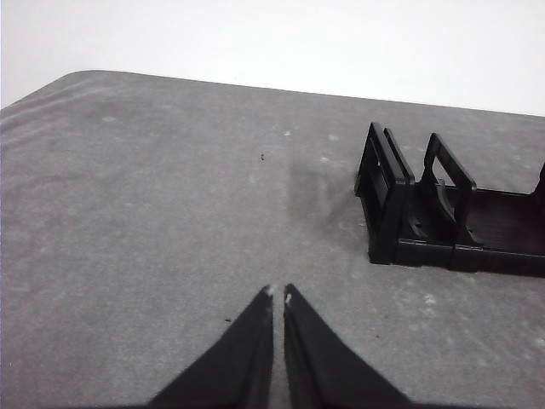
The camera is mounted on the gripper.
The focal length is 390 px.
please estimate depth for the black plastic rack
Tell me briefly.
Relative to the camera, the black plastic rack sits at a depth of 0.357m.
